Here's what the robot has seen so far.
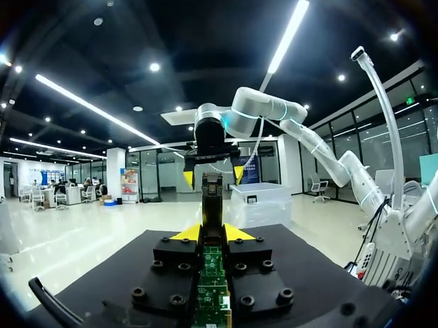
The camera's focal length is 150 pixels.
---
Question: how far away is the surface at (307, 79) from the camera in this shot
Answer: 2.22 m

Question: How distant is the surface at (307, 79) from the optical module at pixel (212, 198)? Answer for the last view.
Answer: 3.21 m

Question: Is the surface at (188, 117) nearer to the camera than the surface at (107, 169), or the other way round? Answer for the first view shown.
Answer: The surface at (188, 117)

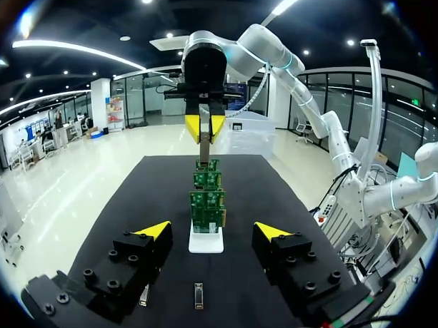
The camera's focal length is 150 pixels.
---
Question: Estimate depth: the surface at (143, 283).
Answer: 0.05 m

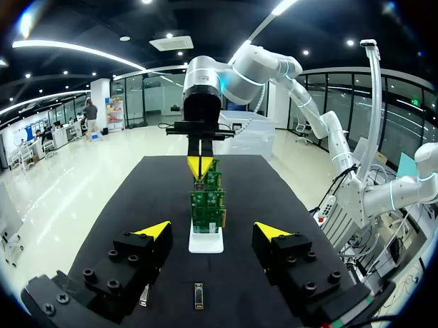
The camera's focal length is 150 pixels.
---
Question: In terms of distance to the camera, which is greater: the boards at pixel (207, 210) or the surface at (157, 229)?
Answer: The boards at pixel (207, 210)

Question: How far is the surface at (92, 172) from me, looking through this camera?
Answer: 2.14 m

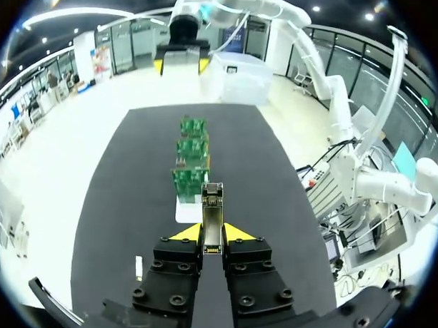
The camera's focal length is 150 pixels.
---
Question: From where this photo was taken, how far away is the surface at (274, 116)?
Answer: 2.46 m

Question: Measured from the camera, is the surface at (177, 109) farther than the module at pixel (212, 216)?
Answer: Yes

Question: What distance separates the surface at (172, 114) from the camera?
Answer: 0.65 m

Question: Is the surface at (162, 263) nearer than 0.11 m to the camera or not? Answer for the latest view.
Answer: Yes

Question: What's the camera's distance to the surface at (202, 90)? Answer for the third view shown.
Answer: 0.24 m

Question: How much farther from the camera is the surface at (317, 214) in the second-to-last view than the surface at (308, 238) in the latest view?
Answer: 0.36 m

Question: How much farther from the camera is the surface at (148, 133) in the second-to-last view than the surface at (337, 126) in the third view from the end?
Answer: 4.08 m

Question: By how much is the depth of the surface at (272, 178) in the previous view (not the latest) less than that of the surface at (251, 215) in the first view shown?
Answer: 1.64 m

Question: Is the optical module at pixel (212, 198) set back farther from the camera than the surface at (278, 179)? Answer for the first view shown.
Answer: No

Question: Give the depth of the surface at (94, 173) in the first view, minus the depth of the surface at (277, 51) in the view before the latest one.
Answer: 2.24 m

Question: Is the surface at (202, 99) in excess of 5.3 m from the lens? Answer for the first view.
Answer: No

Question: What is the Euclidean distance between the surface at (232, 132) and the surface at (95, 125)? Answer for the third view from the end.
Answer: 5.64 m

